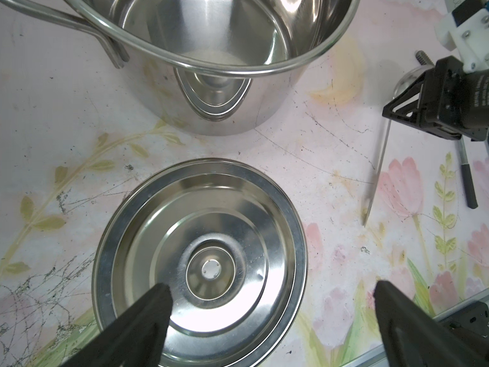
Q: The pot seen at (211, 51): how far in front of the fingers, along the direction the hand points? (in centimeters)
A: around 30 centimeters
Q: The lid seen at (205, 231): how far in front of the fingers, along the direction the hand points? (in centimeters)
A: around 15 centimeters
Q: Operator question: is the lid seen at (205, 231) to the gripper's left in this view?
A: yes
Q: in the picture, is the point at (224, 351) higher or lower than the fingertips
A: lower
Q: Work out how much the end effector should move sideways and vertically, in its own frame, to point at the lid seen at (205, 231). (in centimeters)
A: left: 8 centimeters, down: 10 centimeters
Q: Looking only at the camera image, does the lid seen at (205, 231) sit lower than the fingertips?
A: no
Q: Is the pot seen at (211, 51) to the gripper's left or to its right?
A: left
